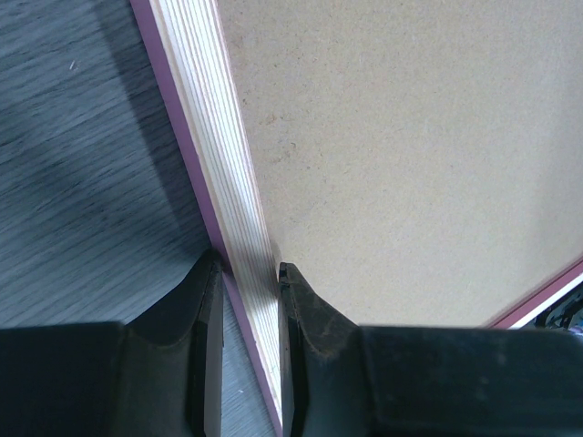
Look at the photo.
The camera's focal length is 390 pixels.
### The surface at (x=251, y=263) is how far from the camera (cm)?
Looks like 14.9 centimetres.

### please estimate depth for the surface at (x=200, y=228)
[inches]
Looks like 5.6 inches.

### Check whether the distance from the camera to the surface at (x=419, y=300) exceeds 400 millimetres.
No.

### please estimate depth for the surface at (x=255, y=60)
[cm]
Roughly 12.1 centimetres.

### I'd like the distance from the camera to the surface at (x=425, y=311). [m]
Depth: 0.256 metres.

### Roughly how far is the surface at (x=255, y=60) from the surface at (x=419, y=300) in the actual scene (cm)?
Straight line: 18.2 centimetres.

